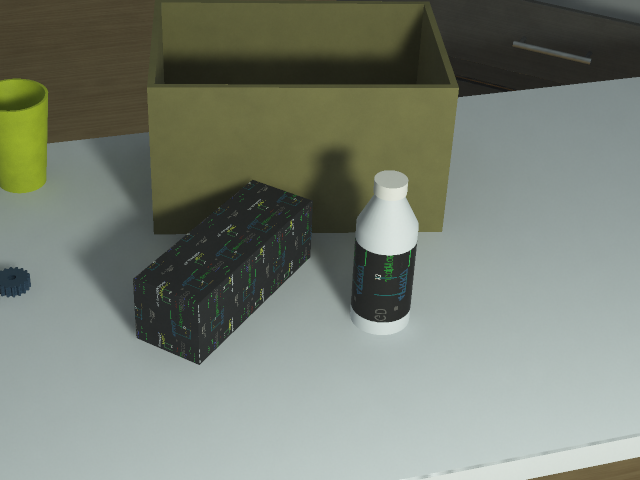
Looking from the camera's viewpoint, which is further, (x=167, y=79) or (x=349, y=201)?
(x=167, y=79)

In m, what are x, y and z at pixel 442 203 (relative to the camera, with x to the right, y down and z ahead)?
(0.126, -0.038, 1.271)

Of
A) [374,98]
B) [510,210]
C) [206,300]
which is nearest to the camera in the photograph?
[206,300]

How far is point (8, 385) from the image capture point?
1.072 m

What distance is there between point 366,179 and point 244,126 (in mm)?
138

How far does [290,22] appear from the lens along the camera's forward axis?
1352 mm

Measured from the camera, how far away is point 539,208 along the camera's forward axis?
133.6 centimetres

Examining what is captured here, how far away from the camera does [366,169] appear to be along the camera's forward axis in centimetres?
124.0

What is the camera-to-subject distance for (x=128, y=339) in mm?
1129

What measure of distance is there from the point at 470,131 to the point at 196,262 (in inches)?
18.96

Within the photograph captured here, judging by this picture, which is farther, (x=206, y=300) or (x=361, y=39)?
(x=361, y=39)

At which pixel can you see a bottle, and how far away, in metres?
[384,258], 1.098 metres

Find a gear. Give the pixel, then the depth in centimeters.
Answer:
(14, 282), 117.4 centimeters

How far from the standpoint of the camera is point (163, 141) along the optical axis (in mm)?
1205

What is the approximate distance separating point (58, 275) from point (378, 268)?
1.062 ft

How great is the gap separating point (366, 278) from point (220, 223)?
15.3cm

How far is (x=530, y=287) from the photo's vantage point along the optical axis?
1.218 meters

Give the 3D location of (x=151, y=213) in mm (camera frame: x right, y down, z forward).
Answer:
(-178, -28, 1299)

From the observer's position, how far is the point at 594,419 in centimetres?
106.6
